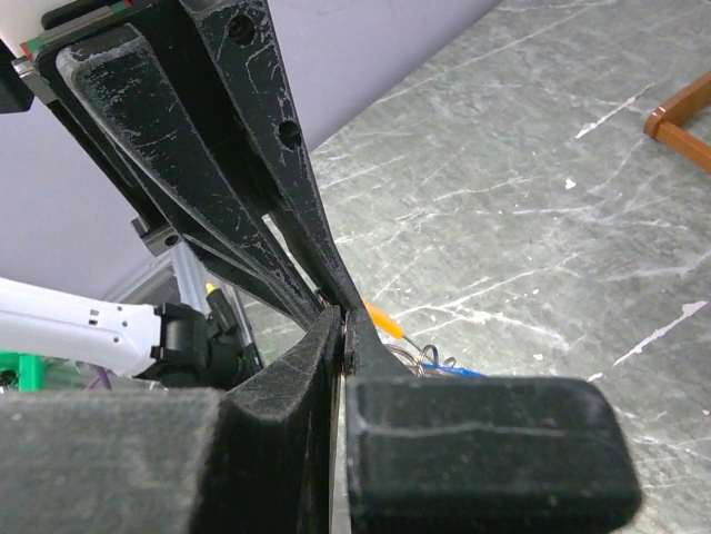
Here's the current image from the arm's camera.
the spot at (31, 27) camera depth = 11 cm
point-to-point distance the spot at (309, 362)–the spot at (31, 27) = 11 cm
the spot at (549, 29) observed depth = 61 cm
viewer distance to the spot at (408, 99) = 67 cm
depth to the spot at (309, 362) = 9 cm
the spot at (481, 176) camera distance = 55 cm
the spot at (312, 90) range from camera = 68 cm
